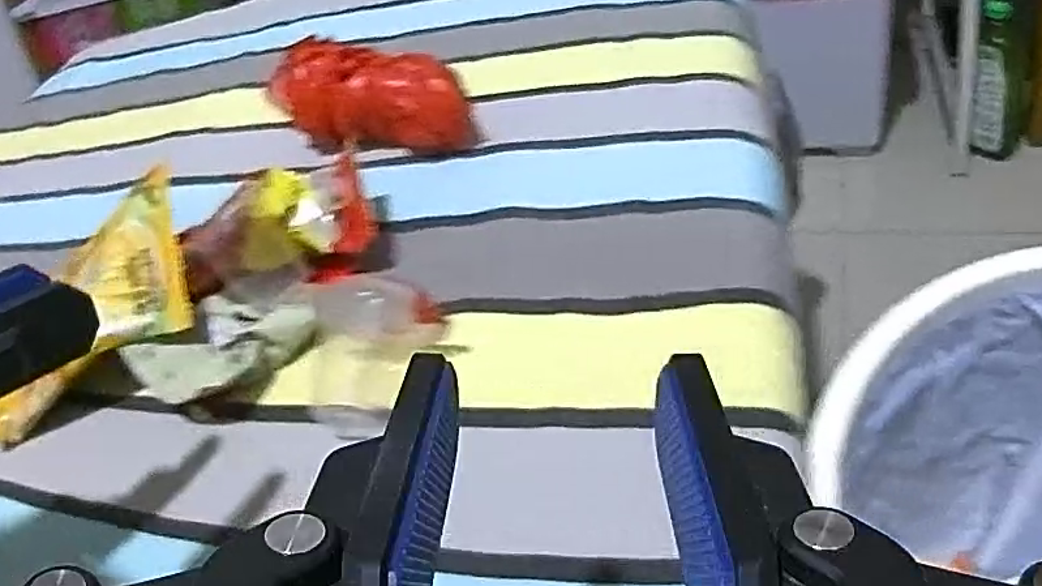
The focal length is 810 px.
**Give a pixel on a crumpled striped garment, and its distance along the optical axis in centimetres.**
The camera can't see the crumpled striped garment from here.

**With the gripper opened to 3 centimeters, will the crumpled red plastic bag fit between the fingers?**
no

**At which pixel can you see a yellow snack bag, and how far away, in centimetres?**
(127, 283), 27.9 centimeters

**Give the pixel coordinates of the striped cloth-covered table.**
(635, 205)

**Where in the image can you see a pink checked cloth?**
I can't see the pink checked cloth here.

**Point to the pale green crumpled wrapper, then give the depth in centimetres.**
(231, 355), 26.9 centimeters

